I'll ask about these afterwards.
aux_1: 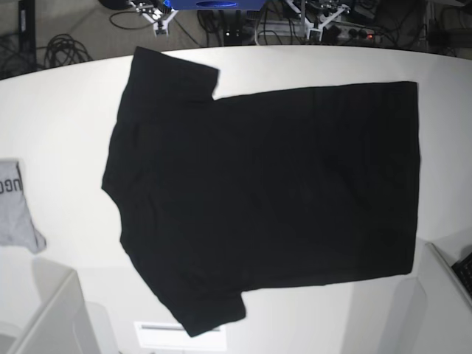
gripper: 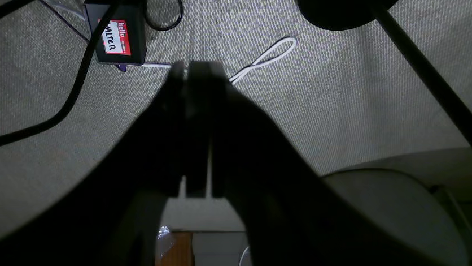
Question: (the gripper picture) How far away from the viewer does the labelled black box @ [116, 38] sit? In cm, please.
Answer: 55.6cm

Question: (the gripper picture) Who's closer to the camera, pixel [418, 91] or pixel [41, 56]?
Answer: Pixel [41, 56]

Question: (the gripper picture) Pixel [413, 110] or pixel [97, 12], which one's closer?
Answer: Pixel [97, 12]

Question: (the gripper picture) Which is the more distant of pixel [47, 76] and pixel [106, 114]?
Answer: Pixel [106, 114]

